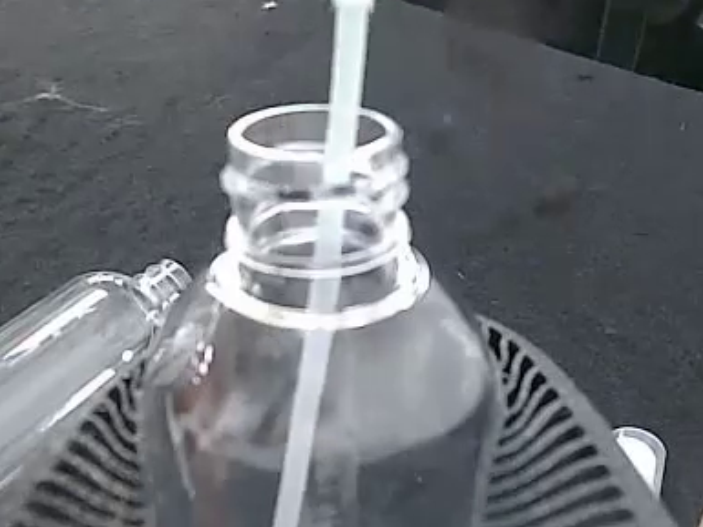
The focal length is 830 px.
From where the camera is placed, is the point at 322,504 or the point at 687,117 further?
the point at 687,117

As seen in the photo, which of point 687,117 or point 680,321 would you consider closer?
point 680,321

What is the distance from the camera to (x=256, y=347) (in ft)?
0.32

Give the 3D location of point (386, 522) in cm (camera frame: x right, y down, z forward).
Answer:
(0.4, 3.0, 9.9)

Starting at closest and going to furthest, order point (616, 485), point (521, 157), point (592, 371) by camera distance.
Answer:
point (616, 485)
point (592, 371)
point (521, 157)

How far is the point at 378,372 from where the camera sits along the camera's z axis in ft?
0.32

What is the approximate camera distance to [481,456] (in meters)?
0.10

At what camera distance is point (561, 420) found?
102 mm

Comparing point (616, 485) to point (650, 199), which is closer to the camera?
point (616, 485)

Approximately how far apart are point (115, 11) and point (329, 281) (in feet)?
1.39

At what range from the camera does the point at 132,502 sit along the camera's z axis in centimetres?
9.9

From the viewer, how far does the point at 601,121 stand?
39.3 centimetres

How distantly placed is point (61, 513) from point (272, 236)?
3.8 cm

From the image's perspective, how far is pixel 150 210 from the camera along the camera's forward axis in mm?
338

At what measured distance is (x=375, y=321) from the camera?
9.7cm

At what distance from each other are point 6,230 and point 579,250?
0.22 metres

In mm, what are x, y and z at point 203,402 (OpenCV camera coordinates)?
(-17, 16, 99)

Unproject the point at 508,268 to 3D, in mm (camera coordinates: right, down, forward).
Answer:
(60, 2, 314)

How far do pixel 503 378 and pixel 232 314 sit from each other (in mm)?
37

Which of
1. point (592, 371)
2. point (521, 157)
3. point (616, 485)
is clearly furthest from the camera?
point (521, 157)

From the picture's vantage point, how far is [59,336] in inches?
9.79

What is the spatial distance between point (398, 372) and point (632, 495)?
2.8 cm

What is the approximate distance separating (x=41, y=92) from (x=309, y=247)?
0.35m
